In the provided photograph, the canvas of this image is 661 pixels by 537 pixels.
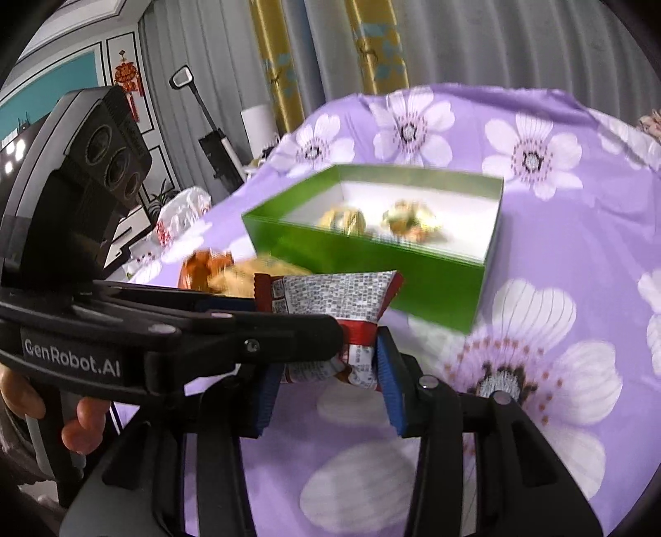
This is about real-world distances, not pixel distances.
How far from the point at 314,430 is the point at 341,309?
9.3 cm

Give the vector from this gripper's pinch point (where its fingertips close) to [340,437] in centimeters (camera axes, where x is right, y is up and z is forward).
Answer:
(0.4, -7.0, 0.6)

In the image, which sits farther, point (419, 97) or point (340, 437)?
point (419, 97)

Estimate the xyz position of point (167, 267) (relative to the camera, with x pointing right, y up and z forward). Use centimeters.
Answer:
(-28.6, 0.5, 37.6)

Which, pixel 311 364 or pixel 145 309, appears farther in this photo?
pixel 311 364

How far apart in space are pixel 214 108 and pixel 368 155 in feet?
4.499

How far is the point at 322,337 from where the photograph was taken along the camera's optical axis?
0.094m

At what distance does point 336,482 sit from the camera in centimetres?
10.9

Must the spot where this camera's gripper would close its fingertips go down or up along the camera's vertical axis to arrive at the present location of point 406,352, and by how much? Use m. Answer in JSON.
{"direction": "down", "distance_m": 0.026}

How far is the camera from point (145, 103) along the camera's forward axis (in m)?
1.474

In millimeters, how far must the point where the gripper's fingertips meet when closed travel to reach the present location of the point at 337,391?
60

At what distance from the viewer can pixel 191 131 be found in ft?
5.042

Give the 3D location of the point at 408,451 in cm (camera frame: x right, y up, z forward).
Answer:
(4.6, -10.9, 11.8)

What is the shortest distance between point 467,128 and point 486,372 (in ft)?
1.688

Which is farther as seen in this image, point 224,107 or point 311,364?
point 224,107

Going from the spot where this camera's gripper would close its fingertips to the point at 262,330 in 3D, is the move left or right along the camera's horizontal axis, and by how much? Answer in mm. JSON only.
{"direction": "left", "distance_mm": 23}

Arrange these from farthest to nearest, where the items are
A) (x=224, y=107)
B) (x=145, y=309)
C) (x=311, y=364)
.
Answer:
(x=224, y=107), (x=311, y=364), (x=145, y=309)

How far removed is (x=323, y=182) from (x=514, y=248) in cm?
29.3

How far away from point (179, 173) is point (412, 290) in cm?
249.6

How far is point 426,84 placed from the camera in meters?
0.752

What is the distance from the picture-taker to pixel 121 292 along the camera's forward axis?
94 mm

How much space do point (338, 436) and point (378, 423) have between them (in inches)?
1.05

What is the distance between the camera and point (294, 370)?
10.9cm

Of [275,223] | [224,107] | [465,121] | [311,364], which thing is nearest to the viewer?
[311,364]

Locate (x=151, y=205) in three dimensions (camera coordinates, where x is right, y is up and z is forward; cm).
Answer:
(-165.5, 59.5, 183.7)

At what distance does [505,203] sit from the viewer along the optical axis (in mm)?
328

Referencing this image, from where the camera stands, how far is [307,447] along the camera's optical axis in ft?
0.433
